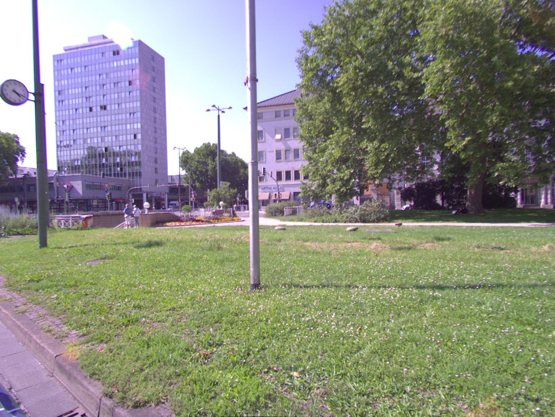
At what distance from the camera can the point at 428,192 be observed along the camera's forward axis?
3573cm

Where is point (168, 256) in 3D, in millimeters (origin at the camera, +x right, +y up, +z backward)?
(-2443, -1051, -7609)

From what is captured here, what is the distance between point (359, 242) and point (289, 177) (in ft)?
193

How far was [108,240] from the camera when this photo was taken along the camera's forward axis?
11063 mm

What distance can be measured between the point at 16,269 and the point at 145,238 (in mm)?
3935

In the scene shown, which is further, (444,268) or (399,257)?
(399,257)

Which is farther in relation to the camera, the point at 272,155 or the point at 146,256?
the point at 272,155

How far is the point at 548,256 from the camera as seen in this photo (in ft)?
21.6

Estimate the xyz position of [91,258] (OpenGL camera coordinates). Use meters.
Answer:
(-4.60, -1.20, -8.32)

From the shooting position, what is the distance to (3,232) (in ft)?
56.4

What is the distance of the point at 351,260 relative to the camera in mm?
6768

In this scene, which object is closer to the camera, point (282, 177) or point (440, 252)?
point (440, 252)

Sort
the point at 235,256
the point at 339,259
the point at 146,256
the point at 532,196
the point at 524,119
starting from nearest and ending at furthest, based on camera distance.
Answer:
the point at 339,259
the point at 235,256
the point at 146,256
the point at 524,119
the point at 532,196

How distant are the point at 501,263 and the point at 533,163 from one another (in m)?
16.8

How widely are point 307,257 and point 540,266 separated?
3.94m

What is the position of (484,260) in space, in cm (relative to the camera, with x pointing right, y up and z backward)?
(378, -93, -655)

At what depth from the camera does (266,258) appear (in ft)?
23.7

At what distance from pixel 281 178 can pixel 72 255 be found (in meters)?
53.9

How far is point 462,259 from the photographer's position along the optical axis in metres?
6.65

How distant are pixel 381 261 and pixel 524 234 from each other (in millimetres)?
8604

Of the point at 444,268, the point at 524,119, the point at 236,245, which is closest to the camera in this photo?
the point at 444,268

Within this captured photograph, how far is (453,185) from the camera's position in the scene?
116ft

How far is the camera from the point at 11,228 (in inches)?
721
